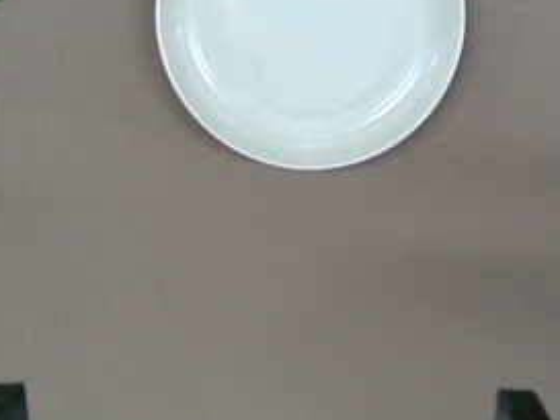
depth of the spot at (19, 183)

about 22.3 inches

Give a pixel on a beige plate, and its distance along the optical axis in inches.

(310, 15), 20.4 inches

